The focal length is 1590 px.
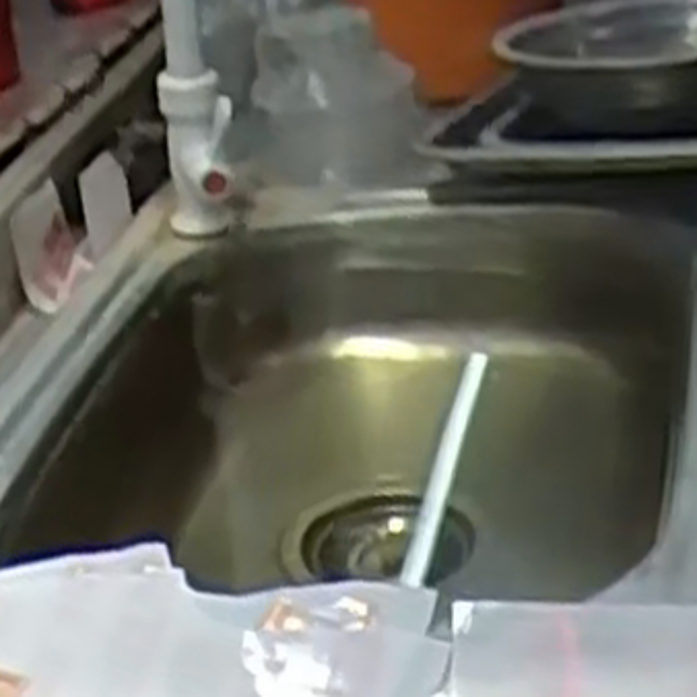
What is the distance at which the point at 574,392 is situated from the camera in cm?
82.5

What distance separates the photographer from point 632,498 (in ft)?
2.694

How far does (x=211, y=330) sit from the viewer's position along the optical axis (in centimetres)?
94.8

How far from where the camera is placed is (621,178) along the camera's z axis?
914 millimetres

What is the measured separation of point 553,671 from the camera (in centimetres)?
52.1

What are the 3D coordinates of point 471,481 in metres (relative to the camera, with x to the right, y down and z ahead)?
(0.059, 0.064, 0.771)

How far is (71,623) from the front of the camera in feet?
1.861

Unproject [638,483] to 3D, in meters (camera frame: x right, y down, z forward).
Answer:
(0.147, 0.070, 0.827)

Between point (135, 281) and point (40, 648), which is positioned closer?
point (40, 648)

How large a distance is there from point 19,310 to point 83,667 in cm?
43.6

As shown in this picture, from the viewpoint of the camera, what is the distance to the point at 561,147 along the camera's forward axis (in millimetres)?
919

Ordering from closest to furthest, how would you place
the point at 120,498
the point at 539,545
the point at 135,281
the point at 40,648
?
1. the point at 40,648
2. the point at 539,545
3. the point at 135,281
4. the point at 120,498

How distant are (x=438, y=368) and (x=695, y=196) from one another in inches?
6.54

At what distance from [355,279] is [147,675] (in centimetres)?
47.4

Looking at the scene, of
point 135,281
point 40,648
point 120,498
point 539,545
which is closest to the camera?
point 40,648

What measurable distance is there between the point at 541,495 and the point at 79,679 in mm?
311

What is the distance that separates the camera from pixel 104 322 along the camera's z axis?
82.8 centimetres

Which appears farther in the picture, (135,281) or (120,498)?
(120,498)

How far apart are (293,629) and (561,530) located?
0.278 meters

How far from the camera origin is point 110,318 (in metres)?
0.831

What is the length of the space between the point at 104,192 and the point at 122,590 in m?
0.424

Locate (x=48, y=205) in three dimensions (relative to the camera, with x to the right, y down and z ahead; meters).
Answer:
(-0.179, -0.086, 0.950)
